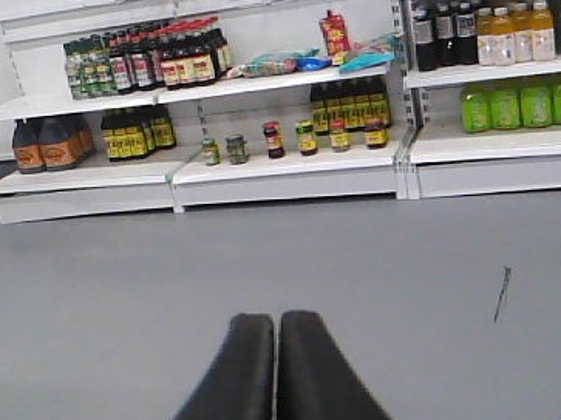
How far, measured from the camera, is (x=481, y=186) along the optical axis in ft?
8.355

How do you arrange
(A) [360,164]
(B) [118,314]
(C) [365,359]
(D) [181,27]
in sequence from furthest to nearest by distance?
(D) [181,27]
(A) [360,164]
(B) [118,314]
(C) [365,359]

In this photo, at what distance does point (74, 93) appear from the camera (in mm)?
3080

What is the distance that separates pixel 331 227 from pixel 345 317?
590 millimetres

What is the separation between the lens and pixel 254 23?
299.5cm

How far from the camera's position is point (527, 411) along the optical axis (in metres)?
1.535

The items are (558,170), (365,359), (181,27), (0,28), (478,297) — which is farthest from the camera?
(0,28)

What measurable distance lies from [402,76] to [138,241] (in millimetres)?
1143

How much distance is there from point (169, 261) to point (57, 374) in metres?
0.637

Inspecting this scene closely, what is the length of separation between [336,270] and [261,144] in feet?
3.179

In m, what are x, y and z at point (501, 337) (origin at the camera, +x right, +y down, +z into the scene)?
(0.507, 0.294, 1.786)

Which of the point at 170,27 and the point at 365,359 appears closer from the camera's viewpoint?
the point at 365,359

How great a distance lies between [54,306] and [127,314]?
0.283 m

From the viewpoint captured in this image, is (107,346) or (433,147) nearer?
(107,346)

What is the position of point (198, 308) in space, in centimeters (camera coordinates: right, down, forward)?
(-23.6, 28.2, 219.5)

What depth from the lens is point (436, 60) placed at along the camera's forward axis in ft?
8.495

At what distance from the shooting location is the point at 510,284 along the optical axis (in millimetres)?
1997

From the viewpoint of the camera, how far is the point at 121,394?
1.854 metres

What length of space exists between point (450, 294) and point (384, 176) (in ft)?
2.371

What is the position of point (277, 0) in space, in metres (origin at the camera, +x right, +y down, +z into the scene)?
(-0.014, -0.807, 2.917)

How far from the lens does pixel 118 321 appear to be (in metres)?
2.203

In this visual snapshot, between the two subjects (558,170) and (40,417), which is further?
(558,170)

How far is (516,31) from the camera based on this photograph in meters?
2.377
